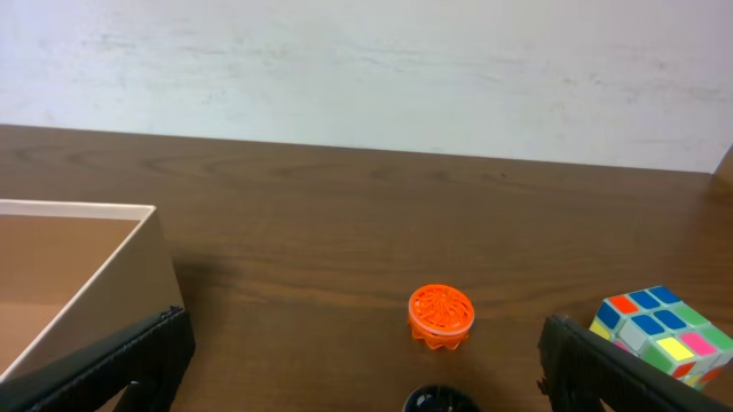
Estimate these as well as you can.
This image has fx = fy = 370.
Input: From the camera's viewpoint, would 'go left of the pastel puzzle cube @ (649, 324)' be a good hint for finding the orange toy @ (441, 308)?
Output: Yes
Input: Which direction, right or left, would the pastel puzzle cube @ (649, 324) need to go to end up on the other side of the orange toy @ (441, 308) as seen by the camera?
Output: Left
